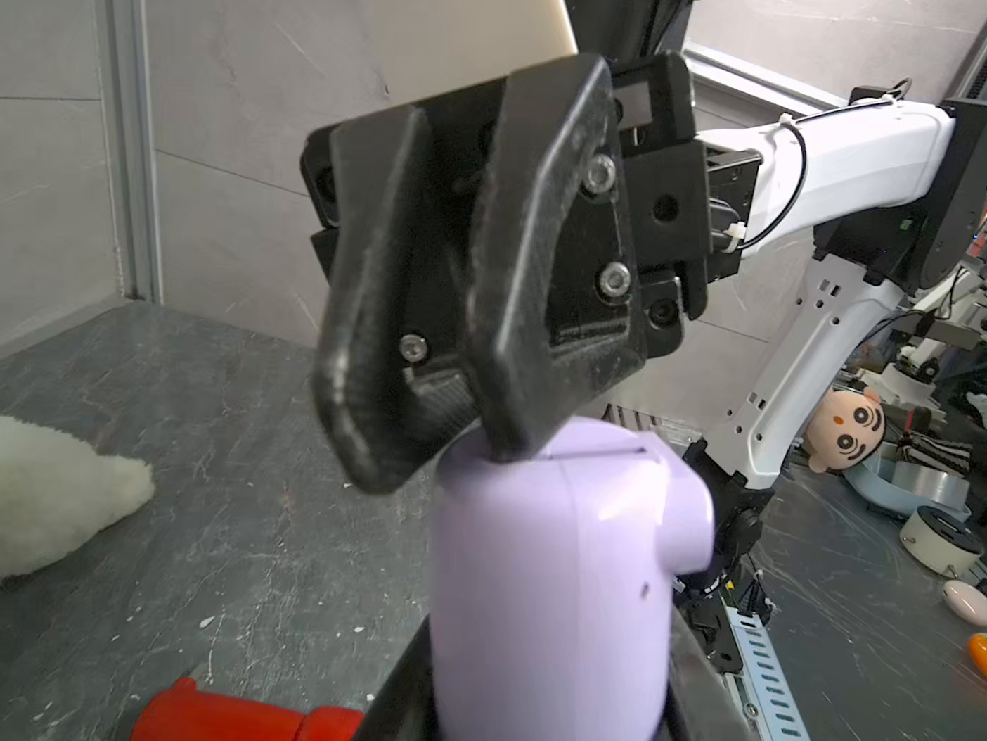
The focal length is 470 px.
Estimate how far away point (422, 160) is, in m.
0.081
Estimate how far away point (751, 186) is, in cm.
25.9
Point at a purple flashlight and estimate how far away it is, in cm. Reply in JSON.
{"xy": [550, 608], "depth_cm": 6.0}
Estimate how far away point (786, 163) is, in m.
0.271
